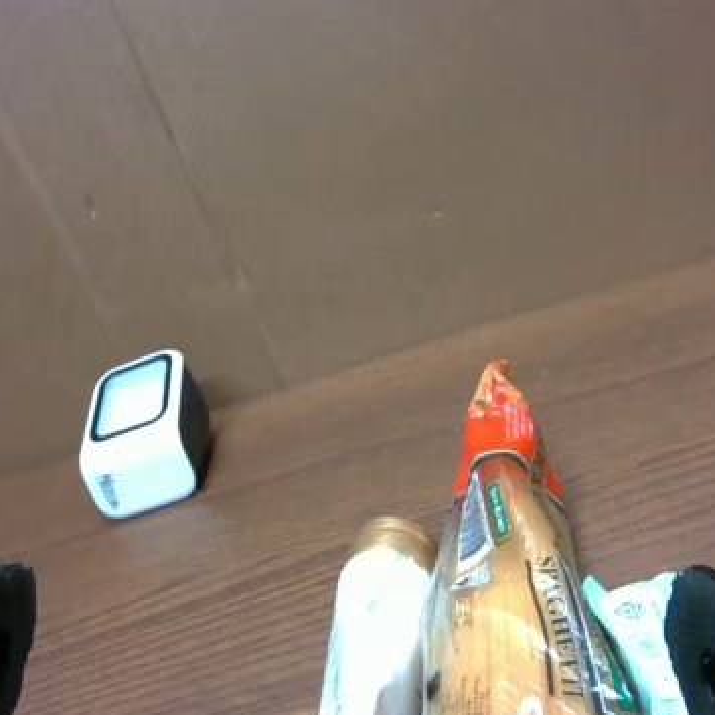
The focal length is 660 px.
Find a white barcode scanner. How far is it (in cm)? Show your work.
Location: (144, 444)
Endpoints: (80, 456), (206, 413)
Size in pixels = sqrt((206 - 80)^2 + (456 - 413)^2) = 133 px
Real size ≈ 11.2 cm
Depth = focal length * real size / size in pixels = 660 * 11.2 / 133 = 55.6 cm
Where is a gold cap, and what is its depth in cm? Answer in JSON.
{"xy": [391, 533], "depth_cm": 33.6}
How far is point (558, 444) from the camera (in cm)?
42.5
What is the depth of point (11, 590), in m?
0.089
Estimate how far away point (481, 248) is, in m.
0.604
